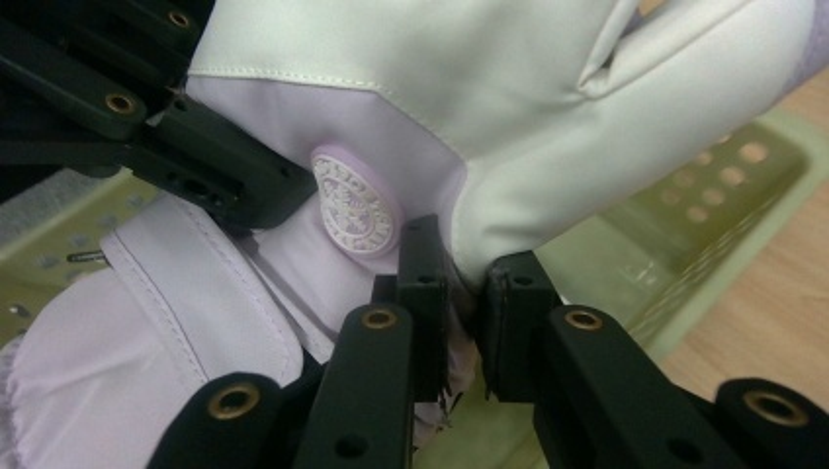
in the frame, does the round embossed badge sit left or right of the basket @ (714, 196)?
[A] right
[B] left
B
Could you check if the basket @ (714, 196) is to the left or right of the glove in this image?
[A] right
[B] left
A
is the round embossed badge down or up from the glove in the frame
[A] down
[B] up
A
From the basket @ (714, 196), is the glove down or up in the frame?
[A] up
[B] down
A
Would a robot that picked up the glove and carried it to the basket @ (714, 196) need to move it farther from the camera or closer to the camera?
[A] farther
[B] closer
A
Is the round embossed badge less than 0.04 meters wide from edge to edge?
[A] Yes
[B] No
A
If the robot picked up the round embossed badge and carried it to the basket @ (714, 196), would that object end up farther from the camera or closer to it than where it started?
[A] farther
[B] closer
A
